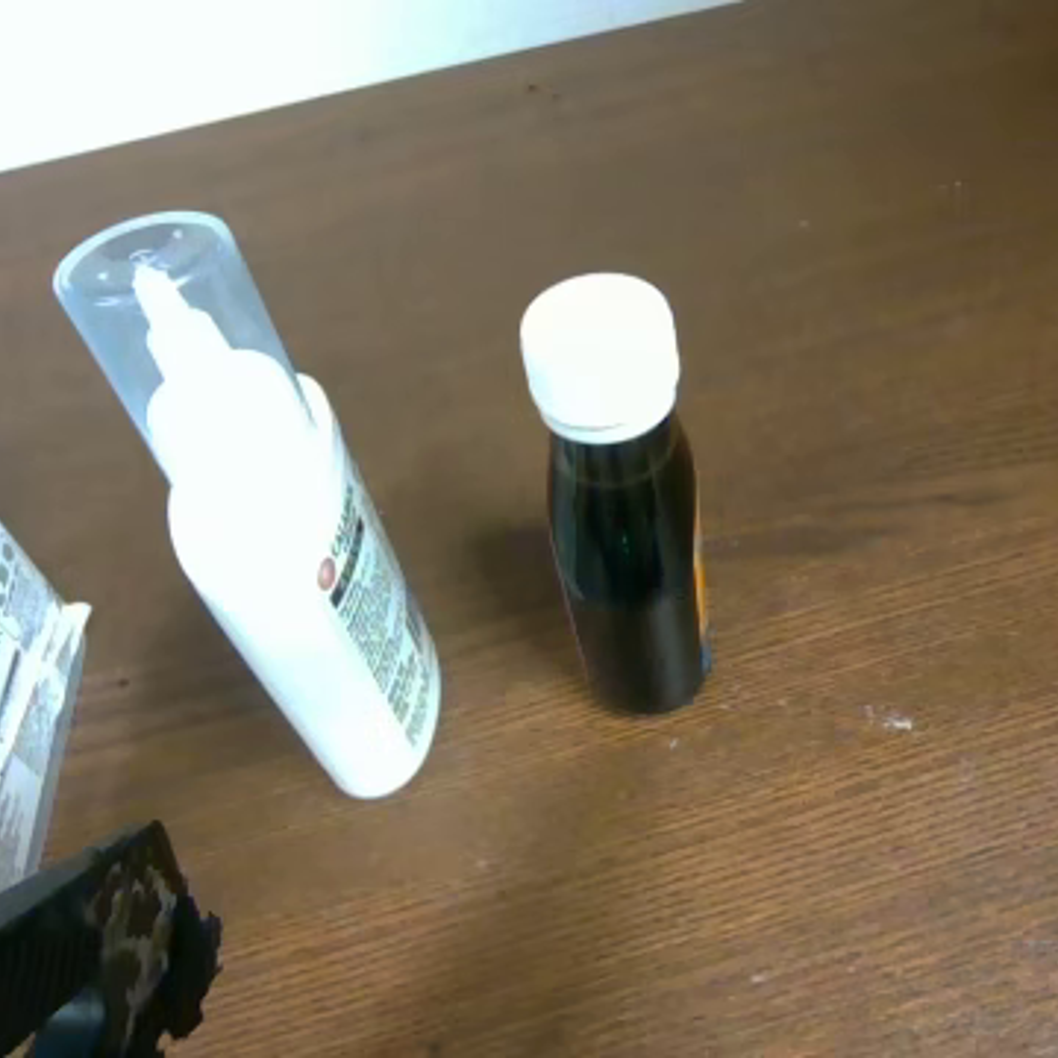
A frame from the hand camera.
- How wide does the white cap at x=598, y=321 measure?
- For the white cap at x=598, y=321, the width is 2.8 centimeters.
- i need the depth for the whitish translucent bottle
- The range from the camera to the whitish translucent bottle is 18.1 centimeters.
